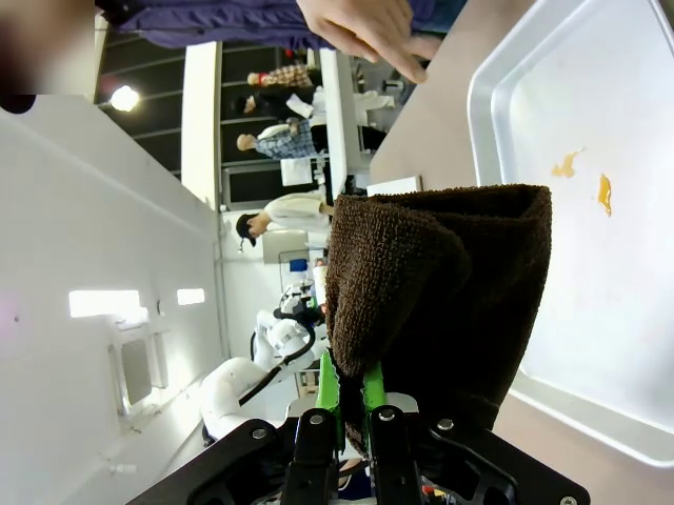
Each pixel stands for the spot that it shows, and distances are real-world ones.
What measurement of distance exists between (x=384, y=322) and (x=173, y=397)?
4.067m

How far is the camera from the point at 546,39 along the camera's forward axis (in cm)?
27.9

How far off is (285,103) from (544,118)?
161.60 inches

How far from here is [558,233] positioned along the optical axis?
1.040 feet

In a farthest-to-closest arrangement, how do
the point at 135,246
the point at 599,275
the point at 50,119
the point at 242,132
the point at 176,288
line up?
the point at 242,132, the point at 176,288, the point at 135,246, the point at 50,119, the point at 599,275

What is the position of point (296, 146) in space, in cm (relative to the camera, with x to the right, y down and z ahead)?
(-45.1, -125.0, 412.5)

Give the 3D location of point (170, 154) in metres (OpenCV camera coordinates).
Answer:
(-2.546, -1.608, 5.342)

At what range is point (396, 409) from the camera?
98 mm

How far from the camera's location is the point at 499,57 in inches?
13.21

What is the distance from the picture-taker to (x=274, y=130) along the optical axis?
4.111 meters

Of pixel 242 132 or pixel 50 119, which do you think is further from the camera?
pixel 242 132

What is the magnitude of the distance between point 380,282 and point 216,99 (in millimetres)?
6287

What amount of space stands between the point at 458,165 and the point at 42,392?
2294mm

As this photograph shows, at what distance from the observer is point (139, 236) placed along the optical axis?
3283mm

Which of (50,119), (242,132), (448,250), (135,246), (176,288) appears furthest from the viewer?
(242,132)

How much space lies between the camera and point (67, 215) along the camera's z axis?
6.931 feet

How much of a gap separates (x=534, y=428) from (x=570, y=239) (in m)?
0.219

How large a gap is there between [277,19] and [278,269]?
515.9 cm

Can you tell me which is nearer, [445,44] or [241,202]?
[445,44]

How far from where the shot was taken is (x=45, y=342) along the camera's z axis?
5.700 ft

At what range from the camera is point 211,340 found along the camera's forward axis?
16.610ft

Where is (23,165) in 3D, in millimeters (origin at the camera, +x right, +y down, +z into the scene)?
(-1787, -536, 1621)

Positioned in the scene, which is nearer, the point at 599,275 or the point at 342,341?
the point at 342,341
